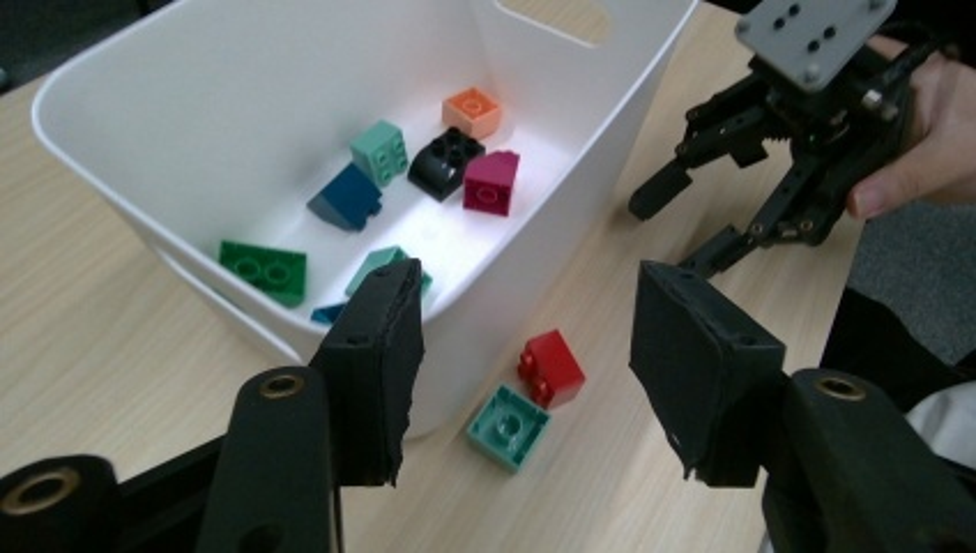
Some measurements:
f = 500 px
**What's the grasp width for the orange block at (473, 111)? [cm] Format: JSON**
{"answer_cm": 4.2}

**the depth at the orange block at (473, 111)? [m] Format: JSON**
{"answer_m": 0.362}

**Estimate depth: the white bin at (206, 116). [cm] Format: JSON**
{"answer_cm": 24.4}

